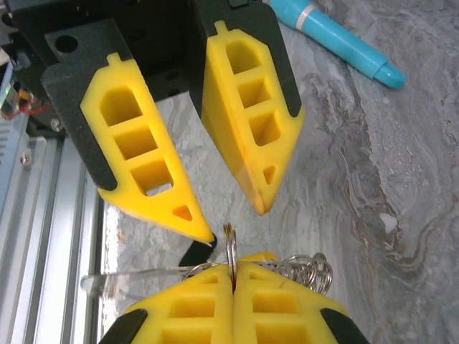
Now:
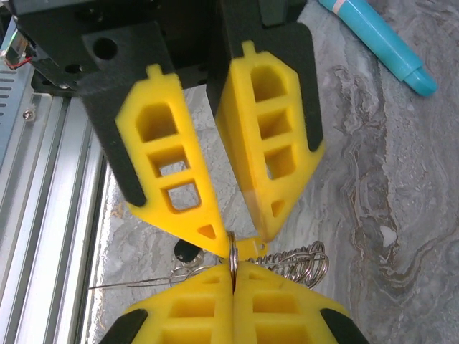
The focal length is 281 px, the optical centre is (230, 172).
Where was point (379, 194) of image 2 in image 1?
[372, 183]
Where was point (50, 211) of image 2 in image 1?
[53, 247]
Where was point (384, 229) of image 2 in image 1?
[384, 216]
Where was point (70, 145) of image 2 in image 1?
[67, 184]
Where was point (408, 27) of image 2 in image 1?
[368, 32]
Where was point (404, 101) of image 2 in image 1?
[378, 95]
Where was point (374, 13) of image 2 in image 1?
[334, 23]
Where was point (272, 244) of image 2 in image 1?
[275, 246]
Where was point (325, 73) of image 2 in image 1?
[300, 82]
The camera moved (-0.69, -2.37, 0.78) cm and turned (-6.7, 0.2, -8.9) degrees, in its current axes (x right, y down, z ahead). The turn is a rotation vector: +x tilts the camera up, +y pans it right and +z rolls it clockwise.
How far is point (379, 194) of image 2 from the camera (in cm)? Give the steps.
Match in image 1: (372, 183)
Lens distortion: small
With the camera's turn undone = (372, 183) rotated by (6.7, -0.2, 8.9) degrees = (370, 172)
Shift in y = 172 - 194 = -22 px
Pixels from centre = 172 - 172 = 0 px
Depth = (focal length · move down - pixels from centre · move ahead) / shift = (281 · (-2.37) - 0 · 0.78) / (-22) = (-665.97 - 0) / (-22) = -665.97 / (-22) = 30.3 cm
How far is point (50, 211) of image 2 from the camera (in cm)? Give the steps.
Match in image 1: (53, 247)
Lens distortion: small
With the camera's turn undone = (53, 247) rotated by (6.7, -0.2, 8.9) degrees = (48, 185)
Shift in y = 185 - 211 = -26 px
Pixels from centre = 185 - 172 = 13 px
Depth = (focal length · move down - pixels from centre · move ahead) / shift = (281 · (-2.37) - 13 · 0.78) / (-26) = (-665.97 - 10.14) / (-26) = -676.11 / (-26) = 26.0 cm
